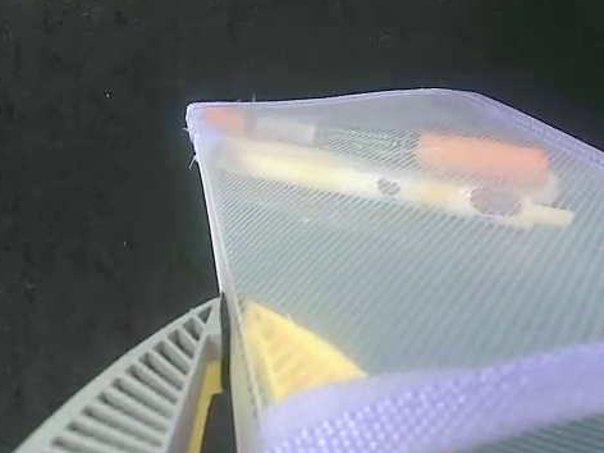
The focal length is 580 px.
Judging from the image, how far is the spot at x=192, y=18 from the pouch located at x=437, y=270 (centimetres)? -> The spot at x=192, y=18 and the pouch located at x=437, y=270 sit about 15.6 cm from each other.
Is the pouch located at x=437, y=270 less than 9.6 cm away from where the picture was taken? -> no
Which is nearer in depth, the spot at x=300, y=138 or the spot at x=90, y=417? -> Measured from the camera, the closer of the spot at x=300, y=138 and the spot at x=90, y=417 is the spot at x=90, y=417.
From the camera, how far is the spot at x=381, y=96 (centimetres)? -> The picture puts the spot at x=381, y=96 at a depth of 27.2 cm.
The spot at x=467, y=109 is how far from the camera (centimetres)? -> The camera is separated from the spot at x=467, y=109 by 27.4 cm.
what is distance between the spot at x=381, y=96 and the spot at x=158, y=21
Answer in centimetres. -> As the crow flies, the spot at x=381, y=96 to the spot at x=158, y=21 is 10.7 cm.
